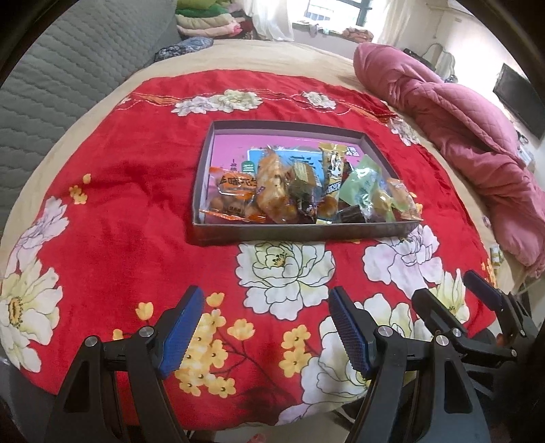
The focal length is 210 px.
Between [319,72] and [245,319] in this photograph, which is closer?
[245,319]

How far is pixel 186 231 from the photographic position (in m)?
0.226

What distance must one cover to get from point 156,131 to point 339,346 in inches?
17.37

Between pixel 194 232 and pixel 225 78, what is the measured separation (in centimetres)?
52.5

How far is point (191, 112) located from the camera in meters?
0.371

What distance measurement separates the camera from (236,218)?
213mm

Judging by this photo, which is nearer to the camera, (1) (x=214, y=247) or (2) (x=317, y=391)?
(2) (x=317, y=391)

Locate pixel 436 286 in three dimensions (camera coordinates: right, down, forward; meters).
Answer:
(0.231, 0.072, 0.214)

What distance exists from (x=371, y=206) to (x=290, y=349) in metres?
0.197

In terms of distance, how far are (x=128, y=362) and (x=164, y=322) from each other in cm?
2.8

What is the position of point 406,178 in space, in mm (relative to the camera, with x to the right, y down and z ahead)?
(269, -106, 335)

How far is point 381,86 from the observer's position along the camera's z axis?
57.7 centimetres

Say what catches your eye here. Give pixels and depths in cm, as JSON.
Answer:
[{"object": "snacks", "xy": [300, 191], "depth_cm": 21.9}, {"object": "box", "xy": [300, 233], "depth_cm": 22.3}]

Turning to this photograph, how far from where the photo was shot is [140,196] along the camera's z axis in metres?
0.252

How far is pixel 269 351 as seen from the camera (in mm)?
164

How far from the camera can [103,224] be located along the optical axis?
20.8 cm

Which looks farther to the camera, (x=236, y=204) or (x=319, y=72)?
(x=319, y=72)

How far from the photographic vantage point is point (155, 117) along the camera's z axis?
0.355 metres
